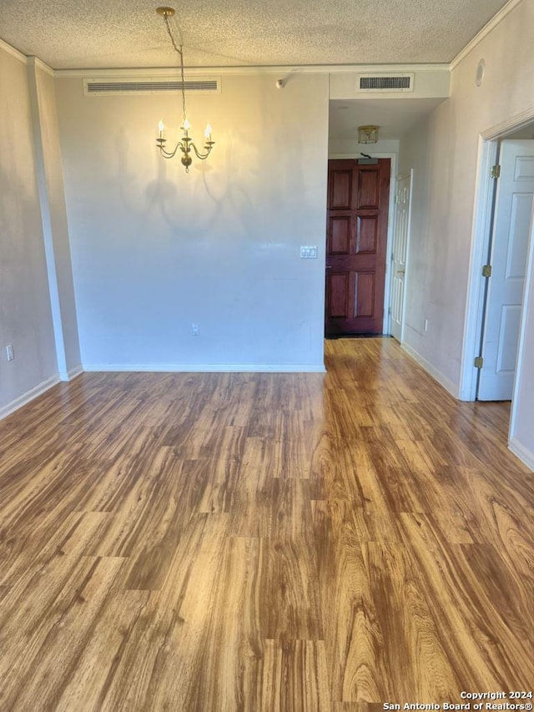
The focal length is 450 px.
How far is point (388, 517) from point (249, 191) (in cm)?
327

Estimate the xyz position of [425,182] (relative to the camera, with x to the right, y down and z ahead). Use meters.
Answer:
(1.70, -1.86, 4.79)

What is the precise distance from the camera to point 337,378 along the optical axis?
444 cm

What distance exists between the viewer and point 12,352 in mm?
3654

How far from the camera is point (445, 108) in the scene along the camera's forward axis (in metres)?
4.11

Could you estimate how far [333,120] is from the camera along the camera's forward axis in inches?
190

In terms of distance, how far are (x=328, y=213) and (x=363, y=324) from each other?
1642 mm

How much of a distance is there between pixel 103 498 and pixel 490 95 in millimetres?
3709

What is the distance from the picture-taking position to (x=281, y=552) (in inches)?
76.6

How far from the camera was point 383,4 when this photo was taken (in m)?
2.94

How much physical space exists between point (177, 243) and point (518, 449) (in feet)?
11.3

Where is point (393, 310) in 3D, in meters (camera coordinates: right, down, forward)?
(1.76, -0.63, 6.22)

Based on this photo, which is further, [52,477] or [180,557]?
[52,477]

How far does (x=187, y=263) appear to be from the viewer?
4.49 metres

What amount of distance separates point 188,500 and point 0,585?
0.88 meters

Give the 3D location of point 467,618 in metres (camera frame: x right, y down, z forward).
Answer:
(0.72, 0.94, 1.59)

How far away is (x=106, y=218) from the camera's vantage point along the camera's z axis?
4.42 metres

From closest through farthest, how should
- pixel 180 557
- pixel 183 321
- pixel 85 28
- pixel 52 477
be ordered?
pixel 180 557 < pixel 52 477 < pixel 85 28 < pixel 183 321

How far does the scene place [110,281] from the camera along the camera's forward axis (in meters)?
4.56

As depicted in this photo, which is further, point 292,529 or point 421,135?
point 421,135

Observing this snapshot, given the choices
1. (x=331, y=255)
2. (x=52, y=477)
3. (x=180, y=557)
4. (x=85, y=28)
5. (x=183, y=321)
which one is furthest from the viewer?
(x=331, y=255)

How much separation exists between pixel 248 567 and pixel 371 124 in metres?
4.88

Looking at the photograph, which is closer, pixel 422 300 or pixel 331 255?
pixel 422 300
